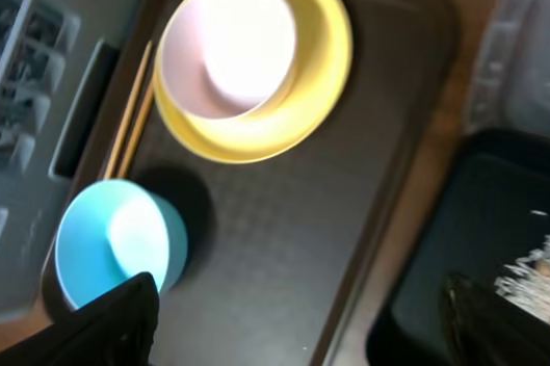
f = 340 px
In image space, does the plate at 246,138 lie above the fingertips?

yes

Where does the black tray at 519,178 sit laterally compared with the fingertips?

right 16.5 cm

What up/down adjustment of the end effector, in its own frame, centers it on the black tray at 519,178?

down 3.1 cm

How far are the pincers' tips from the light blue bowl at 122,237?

29.1 cm

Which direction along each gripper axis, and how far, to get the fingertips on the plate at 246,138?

left 4.1 cm, down 2.4 cm, forward 22.0 cm

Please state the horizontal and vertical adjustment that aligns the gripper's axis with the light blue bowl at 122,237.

left 16.8 cm, down 12.1 cm

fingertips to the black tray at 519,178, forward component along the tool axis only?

15.1 cm

